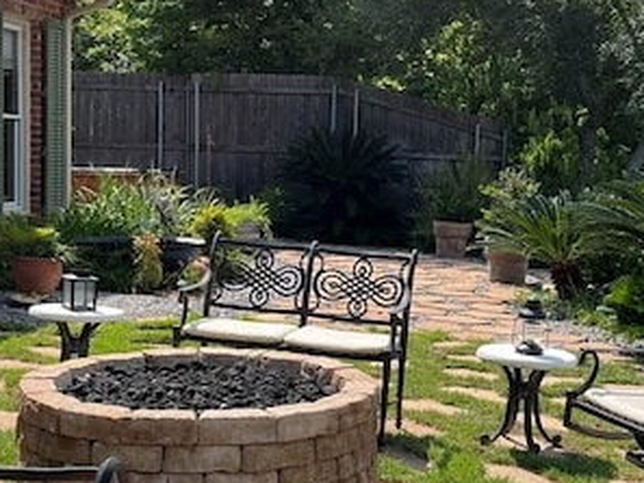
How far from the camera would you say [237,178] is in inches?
614

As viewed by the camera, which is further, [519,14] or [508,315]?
[519,14]

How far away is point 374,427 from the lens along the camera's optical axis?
3.49 m

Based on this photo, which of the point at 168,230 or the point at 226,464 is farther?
the point at 168,230

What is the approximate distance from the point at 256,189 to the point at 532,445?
10824mm

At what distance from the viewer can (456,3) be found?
14.4 m

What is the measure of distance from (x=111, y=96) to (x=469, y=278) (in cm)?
688

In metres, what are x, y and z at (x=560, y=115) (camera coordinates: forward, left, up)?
(15.78, -3.45, 1.81)

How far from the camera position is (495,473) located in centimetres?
460

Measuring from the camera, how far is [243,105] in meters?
15.5

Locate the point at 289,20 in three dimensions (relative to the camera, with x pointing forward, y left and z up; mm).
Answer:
(17577, 524, 3553)

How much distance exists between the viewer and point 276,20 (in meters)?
17.6

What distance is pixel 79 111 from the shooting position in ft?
51.9

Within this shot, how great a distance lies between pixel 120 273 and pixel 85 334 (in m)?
3.60

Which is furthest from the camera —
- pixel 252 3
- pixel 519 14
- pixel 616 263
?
pixel 252 3

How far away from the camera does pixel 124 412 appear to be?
10.2 ft

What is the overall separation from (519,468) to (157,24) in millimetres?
14235

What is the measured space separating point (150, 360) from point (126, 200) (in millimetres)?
6127

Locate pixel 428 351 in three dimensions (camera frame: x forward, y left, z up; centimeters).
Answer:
(723, -71, -74)

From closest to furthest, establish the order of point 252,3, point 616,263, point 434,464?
1. point 434,464
2. point 616,263
3. point 252,3

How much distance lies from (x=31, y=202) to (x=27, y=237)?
1974 millimetres

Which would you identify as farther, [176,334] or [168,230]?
[168,230]

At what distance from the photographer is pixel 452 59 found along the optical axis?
17.0 metres
